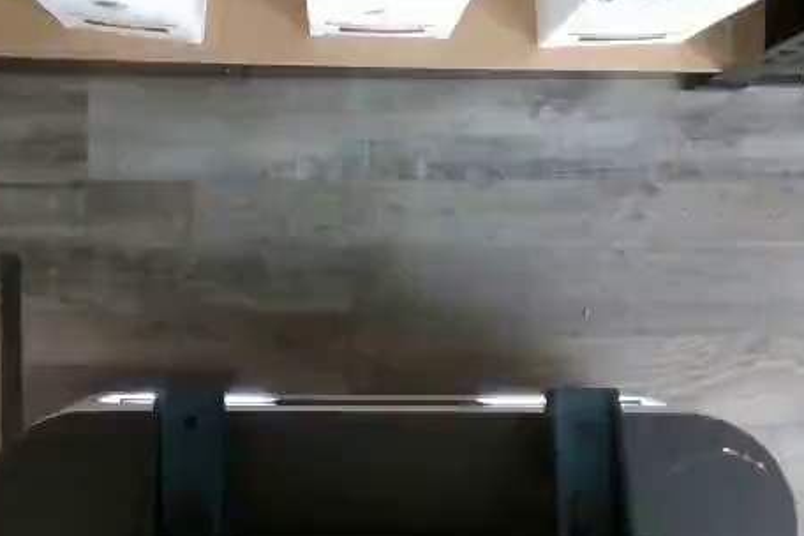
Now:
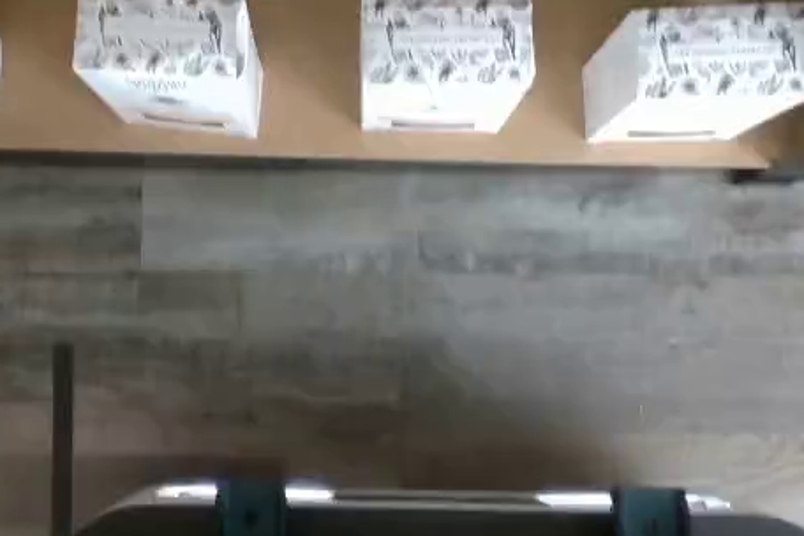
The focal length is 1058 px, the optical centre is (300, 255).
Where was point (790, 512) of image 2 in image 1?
[729, 411]
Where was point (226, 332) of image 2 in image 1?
[176, 242]
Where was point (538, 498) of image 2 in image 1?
[478, 399]
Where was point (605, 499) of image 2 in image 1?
[540, 400]
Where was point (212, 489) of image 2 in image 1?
[151, 395]
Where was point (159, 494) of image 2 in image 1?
[101, 401]
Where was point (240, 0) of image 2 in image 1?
out of view
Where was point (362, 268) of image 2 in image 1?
[312, 177]
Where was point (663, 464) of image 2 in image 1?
[607, 366]
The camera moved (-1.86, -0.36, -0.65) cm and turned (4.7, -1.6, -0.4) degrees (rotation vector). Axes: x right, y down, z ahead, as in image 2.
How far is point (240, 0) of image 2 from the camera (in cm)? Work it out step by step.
Same point in image 1: out of view, so can't triangulate
Depth ≈ 76.6 cm
